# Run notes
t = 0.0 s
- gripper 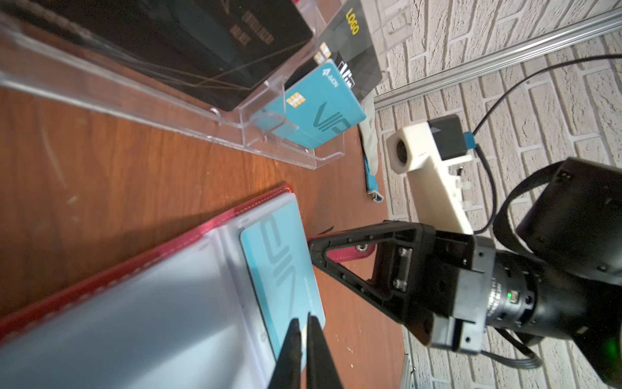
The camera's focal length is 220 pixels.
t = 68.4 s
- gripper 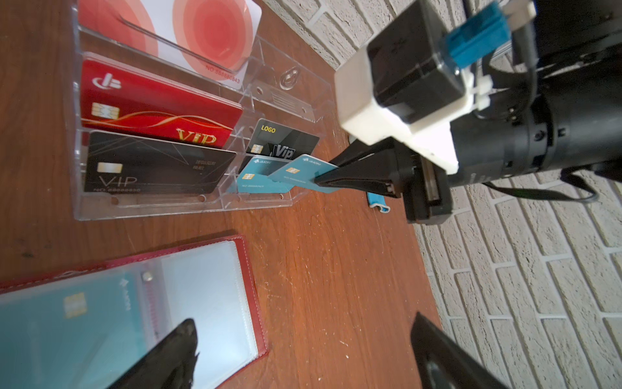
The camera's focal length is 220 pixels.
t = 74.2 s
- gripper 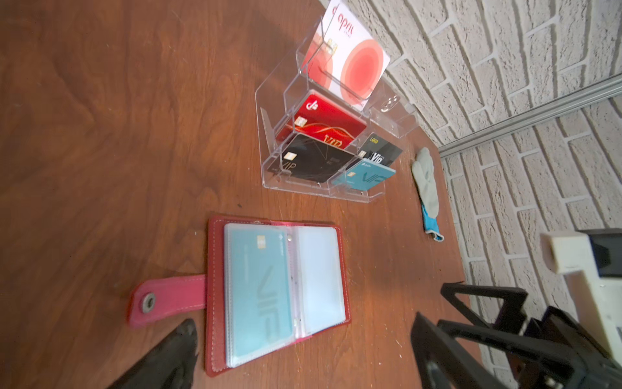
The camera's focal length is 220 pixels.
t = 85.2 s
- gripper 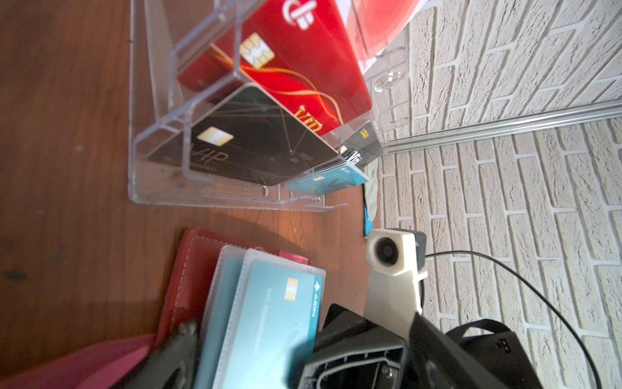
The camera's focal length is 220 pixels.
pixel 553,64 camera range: 47.6 centimeters.
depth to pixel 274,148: 10.7 centimeters.
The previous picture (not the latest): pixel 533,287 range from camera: 56.2 centimeters.
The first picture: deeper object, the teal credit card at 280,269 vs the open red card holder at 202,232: The teal credit card.
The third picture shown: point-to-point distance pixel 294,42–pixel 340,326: 35.9 centimeters.
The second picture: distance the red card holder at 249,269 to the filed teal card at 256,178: 8.3 centimeters.
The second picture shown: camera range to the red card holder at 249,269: 20.7 centimeters.
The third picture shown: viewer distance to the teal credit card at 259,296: 17.7 centimeters.
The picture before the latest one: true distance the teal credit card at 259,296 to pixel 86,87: 18.0 centimeters.
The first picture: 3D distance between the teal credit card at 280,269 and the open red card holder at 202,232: 4.7 centimeters.
